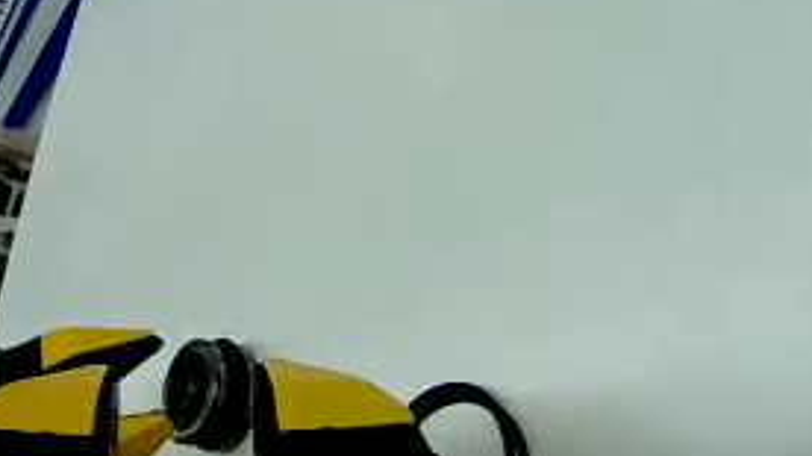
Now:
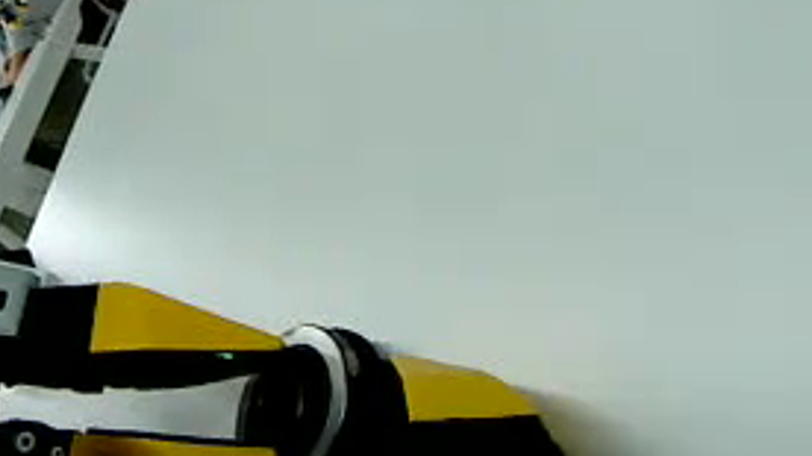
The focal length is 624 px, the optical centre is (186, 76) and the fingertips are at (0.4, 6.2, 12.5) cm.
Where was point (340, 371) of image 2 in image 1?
[218, 365]
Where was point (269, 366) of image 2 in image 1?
[179, 363]
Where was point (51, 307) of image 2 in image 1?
[14, 358]
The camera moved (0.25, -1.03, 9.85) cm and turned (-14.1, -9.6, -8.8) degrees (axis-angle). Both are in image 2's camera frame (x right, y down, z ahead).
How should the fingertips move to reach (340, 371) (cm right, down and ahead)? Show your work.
Same point in image 1: (218, 365)
Lens distortion: noticeable, but triangulation still works here
Corrected for the turn = (218, 365) rotated by (14.1, 9.6, 8.8) degrees = (287, 207)
Disparity in y = 207 - 371 = -164 px
Pixels from centre = 207 - 76 = 131 px
Depth = (focal length * move down - pixels from centre * move ahead) / disparity = (624 * (-1.03) - 131 * 9.85) / (-164) = (-642.72 - 1290.35) / (-164) = -1933.07 / (-164) = 11.8 cm
Right of the camera ~ 3.2 cm
Down from the camera ~ 6.2 cm
From the fingertips = (right, down, depth) - fingertips = (3.2, 6.2, 11.8) - (0.4, 6.2, 12.5) = (2.8, 0.0, -0.7) cm
Between the fingers? maybe
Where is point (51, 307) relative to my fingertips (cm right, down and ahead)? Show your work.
Same point in image 1: (14, 358)
Lens distortion: too large to triangulate
Depth by eye ~ 15.4 cm
Right of the camera ~ -3.6 cm
Down from the camera ~ 6.1 cm
From the fingertips = (right, down, depth) - fingertips = (-3.6, 6.1, 15.4) - (0.4, 6.2, 12.5) = (-4.0, -0.1, 2.9) cm
Between the fingers? no
